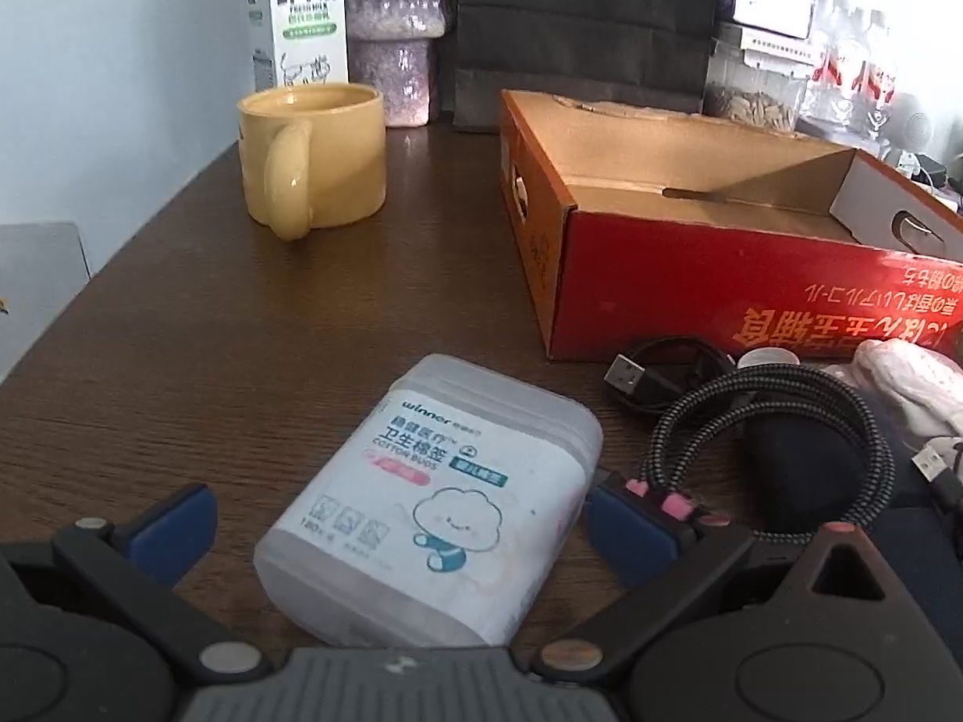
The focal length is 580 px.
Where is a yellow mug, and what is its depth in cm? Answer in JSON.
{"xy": [309, 141], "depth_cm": 30.8}
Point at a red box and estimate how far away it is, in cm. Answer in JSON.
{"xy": [651, 222], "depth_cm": 20.0}
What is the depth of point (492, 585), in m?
0.117
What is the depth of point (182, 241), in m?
0.349
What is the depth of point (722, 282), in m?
0.213
